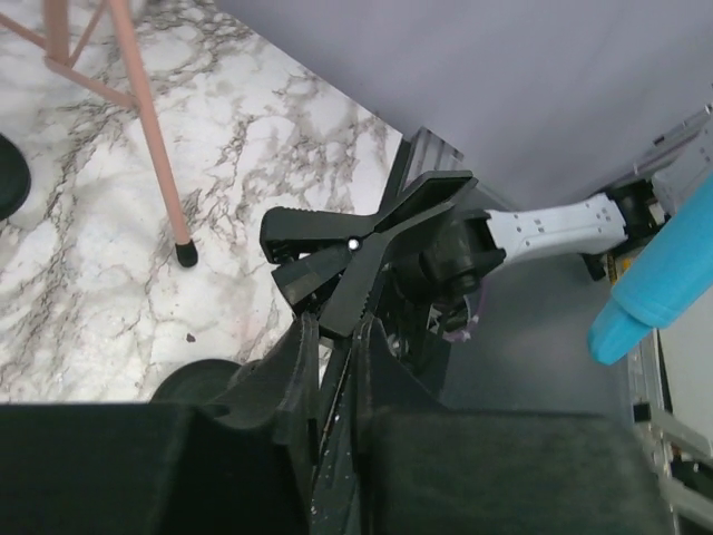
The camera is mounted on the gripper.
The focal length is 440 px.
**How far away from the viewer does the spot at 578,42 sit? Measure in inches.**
22.6 in

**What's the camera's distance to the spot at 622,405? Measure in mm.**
712 mm

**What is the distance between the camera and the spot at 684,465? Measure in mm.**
729 mm

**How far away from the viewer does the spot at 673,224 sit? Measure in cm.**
20.4 cm

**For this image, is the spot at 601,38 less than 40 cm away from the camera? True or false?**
false

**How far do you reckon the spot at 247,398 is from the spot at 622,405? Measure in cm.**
80.1 cm

